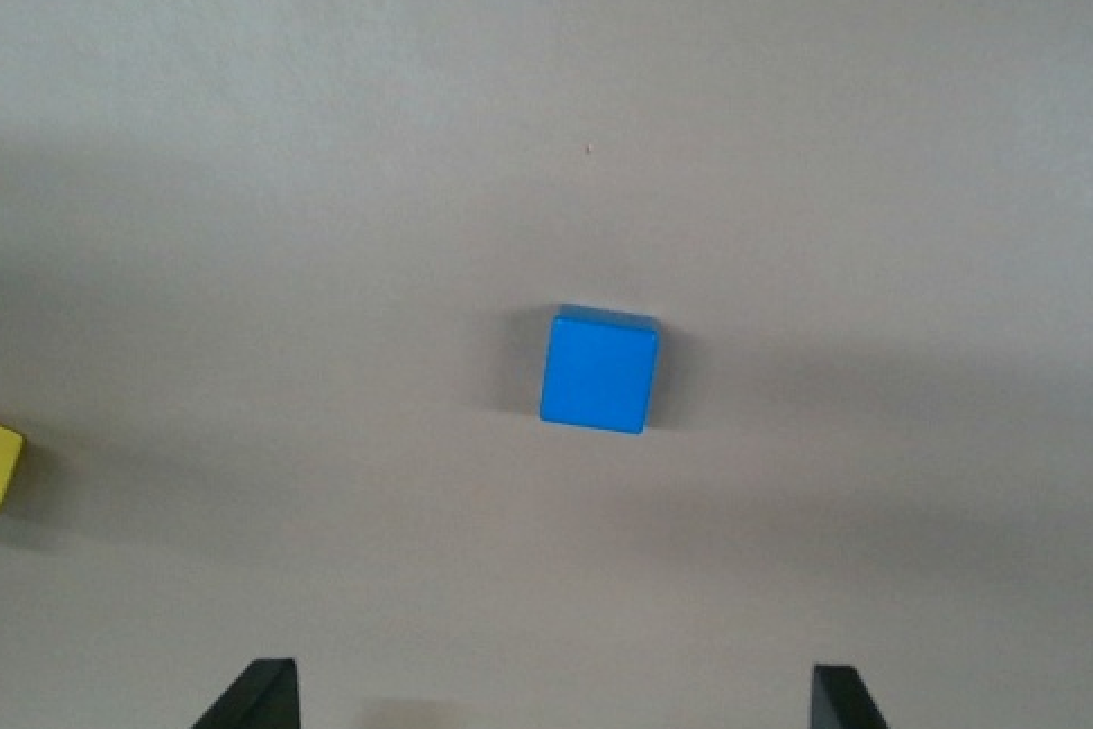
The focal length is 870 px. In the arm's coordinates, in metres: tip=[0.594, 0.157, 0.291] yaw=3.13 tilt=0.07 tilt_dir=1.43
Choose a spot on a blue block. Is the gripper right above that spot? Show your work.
Blue block: at (603, 349)
Where the gripper would land: (597, 403)
Offset right in the image ≈ 0.003 m
Offset up in the image ≈ 0.025 m
Image right, in the arm's axes = (cos(yaw), sin(yaw)) = (cos(3.13), sin(3.13)) = (-1.000, 0.012)
Image up, in the arm's axes = (-sin(yaw), cos(yaw)) = (-0.012, -1.000)
Move = offset right × image right + offset up × image up = 0.003 × (-1.000, 0.012) + 0.025 × (-0.012, -1.000) = (-0.003, -0.025) m
Target = tip + move = (0.594, 0.157) + (-0.003, -0.025) = (0.591, 0.132) m
Length of the move = √((-0.003)² + (-0.025)²) = 0.025 m
Lined up (within 0.02 m)? 0.025 ≥ 0.02, so no
